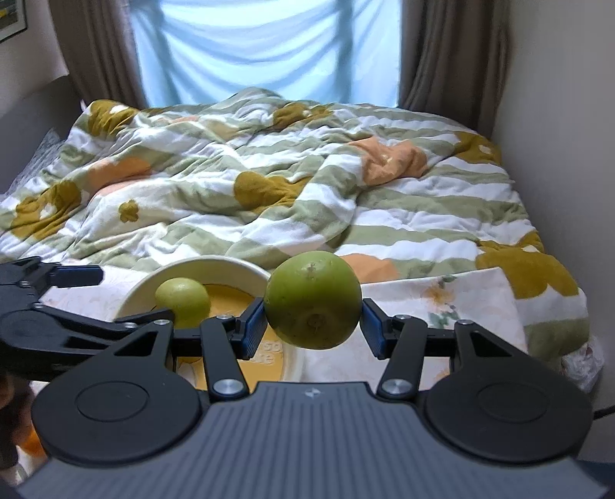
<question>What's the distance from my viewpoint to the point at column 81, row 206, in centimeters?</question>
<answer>I'd estimate 71.4 centimeters.</answer>
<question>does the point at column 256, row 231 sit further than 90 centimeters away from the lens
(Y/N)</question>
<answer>N</answer>
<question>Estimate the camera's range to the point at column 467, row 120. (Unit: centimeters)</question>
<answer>Estimated at 107.8 centimeters.</answer>
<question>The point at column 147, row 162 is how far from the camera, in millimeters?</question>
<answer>745 millimeters or so.</answer>
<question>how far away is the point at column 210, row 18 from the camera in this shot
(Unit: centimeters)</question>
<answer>The camera is 99.7 centimeters from the point at column 210, row 18.</answer>
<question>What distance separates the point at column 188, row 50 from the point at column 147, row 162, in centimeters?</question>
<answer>Just about 80.2 centimeters.</answer>
